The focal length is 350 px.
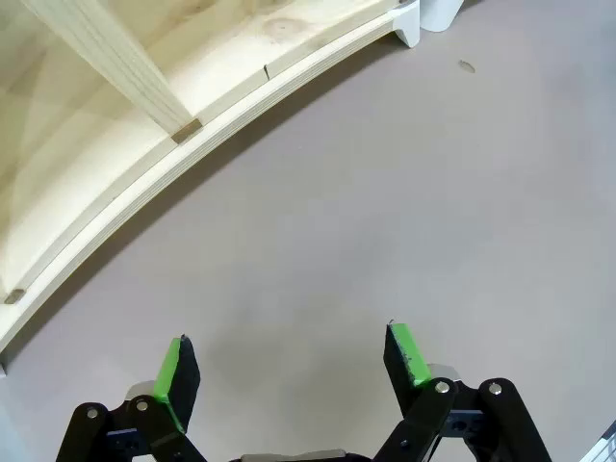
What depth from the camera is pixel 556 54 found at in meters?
0.250

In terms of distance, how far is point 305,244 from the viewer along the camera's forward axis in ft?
0.813

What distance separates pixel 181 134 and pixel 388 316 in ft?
0.603

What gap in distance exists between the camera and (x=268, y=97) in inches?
8.35

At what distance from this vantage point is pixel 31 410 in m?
0.251

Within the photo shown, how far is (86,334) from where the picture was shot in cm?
25.4

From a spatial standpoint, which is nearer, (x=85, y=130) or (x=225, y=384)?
(x=85, y=130)

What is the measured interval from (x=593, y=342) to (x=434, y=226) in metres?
0.183

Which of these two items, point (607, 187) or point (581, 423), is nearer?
point (581, 423)

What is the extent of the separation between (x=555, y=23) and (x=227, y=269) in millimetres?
414

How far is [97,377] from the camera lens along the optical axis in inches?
9.81

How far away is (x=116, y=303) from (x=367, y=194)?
21.8 centimetres

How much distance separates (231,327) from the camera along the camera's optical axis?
0.245 metres

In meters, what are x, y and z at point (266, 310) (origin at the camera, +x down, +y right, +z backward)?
(0.053, -0.030, -0.245)

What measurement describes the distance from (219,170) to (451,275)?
19.0cm

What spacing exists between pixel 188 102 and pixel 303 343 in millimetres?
179

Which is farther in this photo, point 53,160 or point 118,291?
point 118,291

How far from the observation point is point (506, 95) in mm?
249

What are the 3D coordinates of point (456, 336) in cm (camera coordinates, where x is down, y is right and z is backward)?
(7.3, 10.8, -23.1)

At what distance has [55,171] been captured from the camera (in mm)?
200

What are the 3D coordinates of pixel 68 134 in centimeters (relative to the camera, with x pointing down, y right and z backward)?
(-7.4, -17.3, -20.3)
